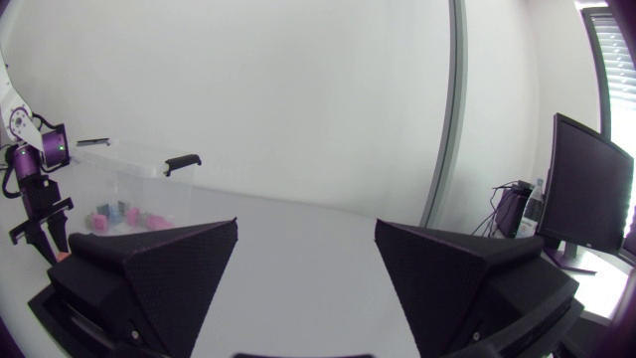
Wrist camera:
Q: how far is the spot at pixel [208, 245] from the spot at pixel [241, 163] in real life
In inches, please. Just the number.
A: 28.6
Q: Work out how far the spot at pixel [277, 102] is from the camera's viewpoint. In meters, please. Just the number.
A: 0.749
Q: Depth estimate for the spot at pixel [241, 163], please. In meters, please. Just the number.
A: 0.769
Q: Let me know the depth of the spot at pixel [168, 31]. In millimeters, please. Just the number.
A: 623
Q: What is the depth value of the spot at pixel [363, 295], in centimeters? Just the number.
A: 34.7
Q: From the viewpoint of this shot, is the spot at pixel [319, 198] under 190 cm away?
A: yep
